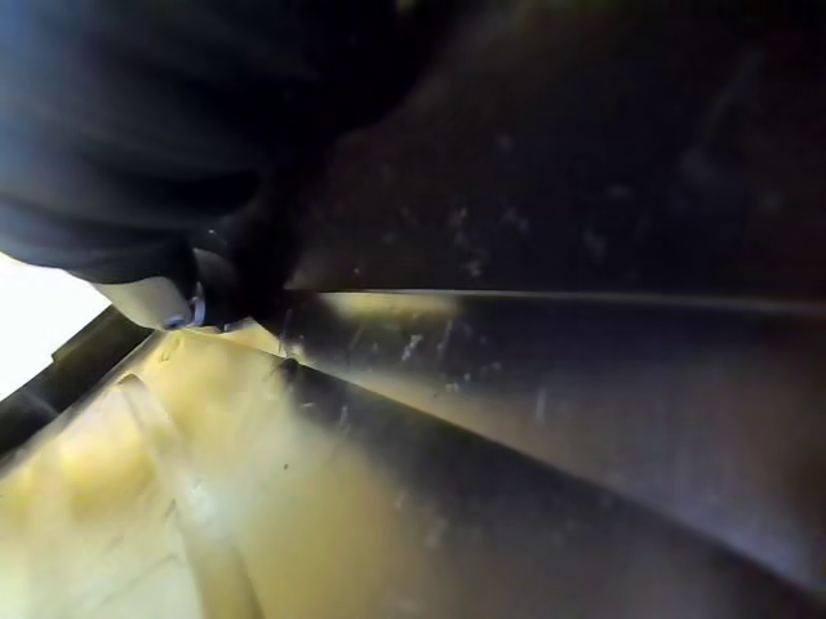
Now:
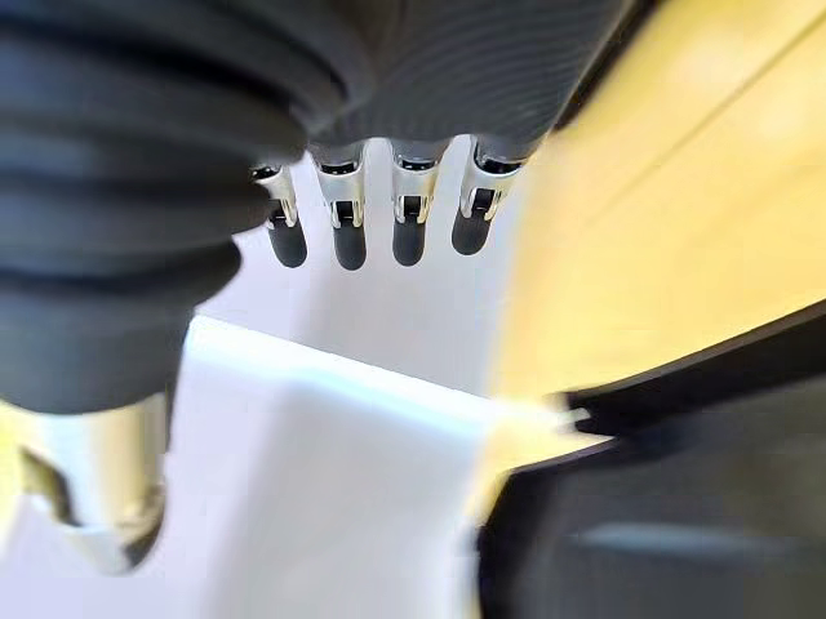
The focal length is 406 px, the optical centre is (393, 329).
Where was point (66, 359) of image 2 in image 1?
on the gripper
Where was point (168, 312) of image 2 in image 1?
on the gripper
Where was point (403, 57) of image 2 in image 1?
moved
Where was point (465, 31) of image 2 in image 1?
moved
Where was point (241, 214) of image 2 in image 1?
on the gripper
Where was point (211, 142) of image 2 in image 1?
on the gripper
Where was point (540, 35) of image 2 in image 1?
moved
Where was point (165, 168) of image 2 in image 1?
on the gripper
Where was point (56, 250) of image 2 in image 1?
moved
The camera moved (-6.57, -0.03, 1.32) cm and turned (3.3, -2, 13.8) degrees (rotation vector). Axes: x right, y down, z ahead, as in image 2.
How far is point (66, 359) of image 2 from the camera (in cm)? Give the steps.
Same point in image 1: it moves with the camera, so can't triangulate
Depth by eye ≈ 6.4 cm
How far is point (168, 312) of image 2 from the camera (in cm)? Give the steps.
Same point in image 1: it moves with the camera, so can't triangulate
Depth by eye ≈ 6.3 cm
